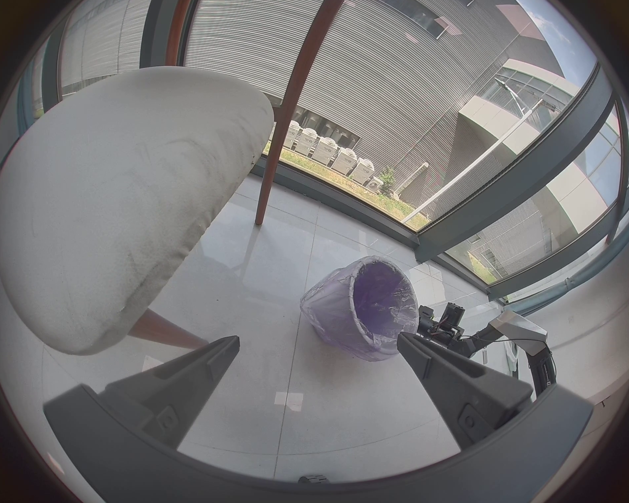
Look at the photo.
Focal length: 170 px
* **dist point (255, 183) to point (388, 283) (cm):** 60.1
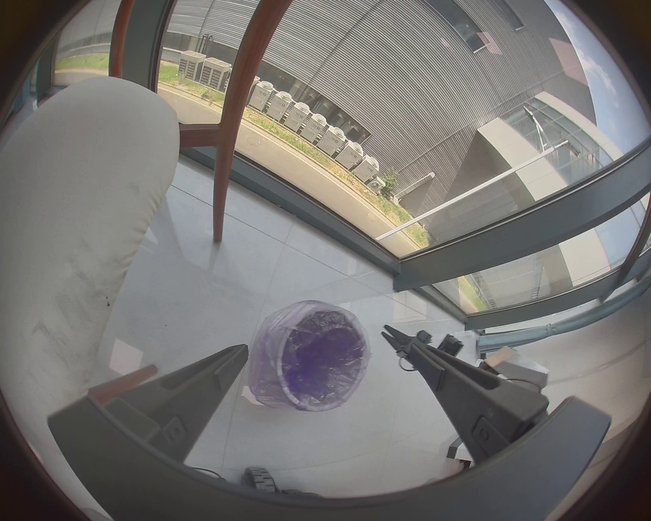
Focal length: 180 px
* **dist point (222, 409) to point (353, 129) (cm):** 87.0
